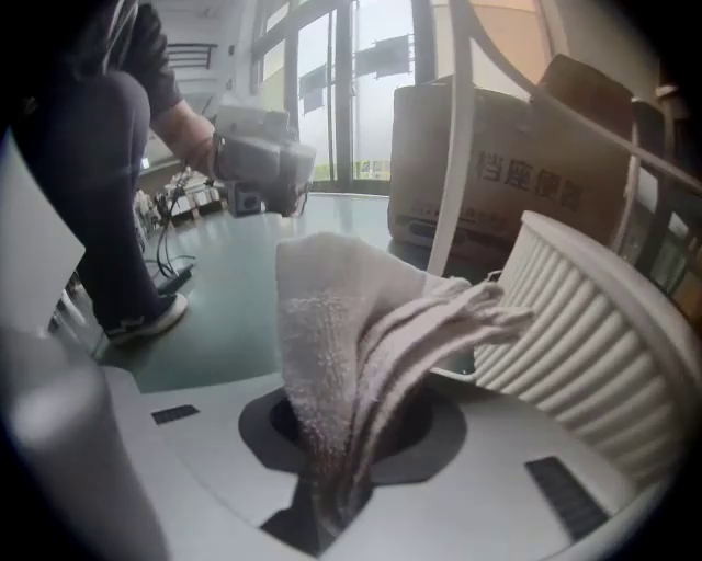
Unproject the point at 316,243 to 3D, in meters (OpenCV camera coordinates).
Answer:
(-0.016, -0.016, 0.070)

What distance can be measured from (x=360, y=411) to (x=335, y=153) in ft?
6.496

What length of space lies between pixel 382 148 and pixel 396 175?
1.184 m

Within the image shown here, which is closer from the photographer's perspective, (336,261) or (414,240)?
(336,261)

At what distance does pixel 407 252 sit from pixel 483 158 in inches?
13.52

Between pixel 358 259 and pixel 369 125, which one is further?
pixel 369 125

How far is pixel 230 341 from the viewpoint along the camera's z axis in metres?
0.219

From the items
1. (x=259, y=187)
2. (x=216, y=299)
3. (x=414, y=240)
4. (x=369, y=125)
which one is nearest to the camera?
(x=259, y=187)

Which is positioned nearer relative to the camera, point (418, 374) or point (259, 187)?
point (418, 374)

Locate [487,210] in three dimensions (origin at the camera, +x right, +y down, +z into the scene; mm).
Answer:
(370, -192, 368)

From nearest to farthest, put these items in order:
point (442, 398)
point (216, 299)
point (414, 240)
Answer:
point (442, 398)
point (216, 299)
point (414, 240)

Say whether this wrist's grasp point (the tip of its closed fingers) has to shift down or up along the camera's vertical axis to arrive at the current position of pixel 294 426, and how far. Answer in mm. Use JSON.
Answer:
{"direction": "down", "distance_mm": 19}

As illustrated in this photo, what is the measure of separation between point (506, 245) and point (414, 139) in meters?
0.403

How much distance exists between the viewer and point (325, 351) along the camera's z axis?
67 mm

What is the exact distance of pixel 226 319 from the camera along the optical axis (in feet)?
0.844

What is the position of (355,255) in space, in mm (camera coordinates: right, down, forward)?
(1, -11, 74)

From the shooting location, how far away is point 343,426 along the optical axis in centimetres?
6.1

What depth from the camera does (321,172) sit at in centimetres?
166.4

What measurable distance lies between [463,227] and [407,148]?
0.282 m

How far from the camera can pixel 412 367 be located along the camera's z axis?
68 mm

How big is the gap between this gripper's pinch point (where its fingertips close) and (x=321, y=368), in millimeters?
44

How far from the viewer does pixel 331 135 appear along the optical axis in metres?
1.378

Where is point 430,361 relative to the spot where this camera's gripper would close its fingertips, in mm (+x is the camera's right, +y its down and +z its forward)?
(42, -16, -39)

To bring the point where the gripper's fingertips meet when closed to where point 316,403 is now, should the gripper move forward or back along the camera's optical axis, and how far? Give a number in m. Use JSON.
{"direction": "back", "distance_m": 0.043}

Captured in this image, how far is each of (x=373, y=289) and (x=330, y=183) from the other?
1954mm

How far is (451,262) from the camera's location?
47.2cm

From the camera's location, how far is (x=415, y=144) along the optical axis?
377mm
